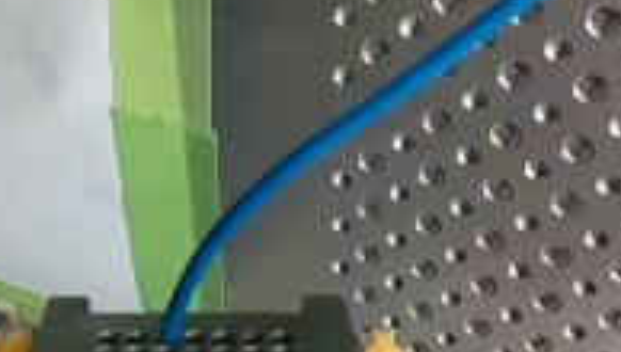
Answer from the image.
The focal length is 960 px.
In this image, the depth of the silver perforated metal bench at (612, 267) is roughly 0.31m.
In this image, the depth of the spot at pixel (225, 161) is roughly 0.35m.
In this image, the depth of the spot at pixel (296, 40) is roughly 0.30m.
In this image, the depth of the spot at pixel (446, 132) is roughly 0.30m.
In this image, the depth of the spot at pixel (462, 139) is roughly 0.30m.
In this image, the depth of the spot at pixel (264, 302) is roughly 0.38m.
